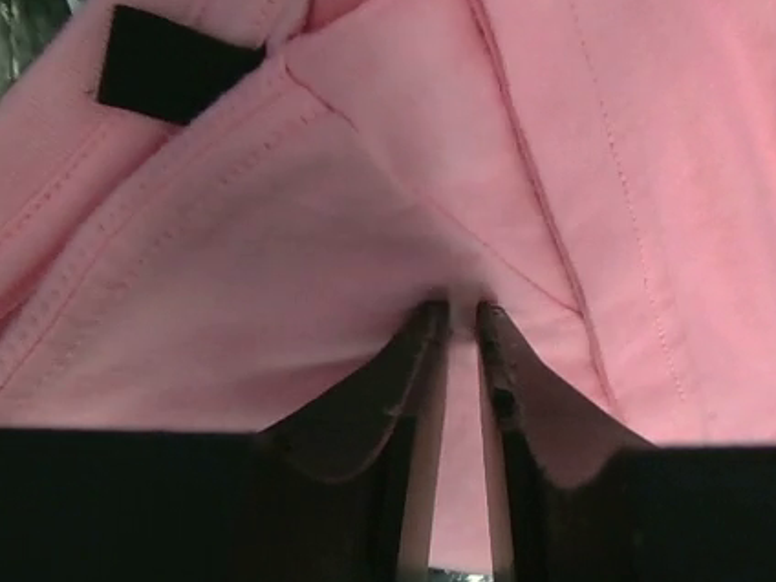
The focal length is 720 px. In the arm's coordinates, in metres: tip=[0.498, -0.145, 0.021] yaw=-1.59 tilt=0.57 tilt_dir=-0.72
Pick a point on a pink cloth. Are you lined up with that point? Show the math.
Pink cloth: at (667, 68)
Going straight down, the gripper lands at: (454, 321)
Error right in the picture ≈ 0.045 m
Error up in the picture ≈ 0.050 m
Picture right, in the arm's axes = (cos(yaw), sin(yaw)) = (cos(-1.59), sin(-1.59)) = (-0.019, -1.000)
Picture up, in the arm's axes = (-sin(yaw), cos(yaw)) = (1.000, -0.019)
Move = error right · picture right + error up · picture up = 0.045 · (-0.019, -1.000) + 0.050 · (1.000, -0.019) = (0.049, -0.046) m
New position = tip + move = (0.498, -0.145) + (0.049, -0.046) = (0.547, -0.191) m
Length of the move = √(0.049² + (-0.046)²) = 0.067 m
Lined up (within 0.02 m)? 0.067 ≥ 0.02, so no
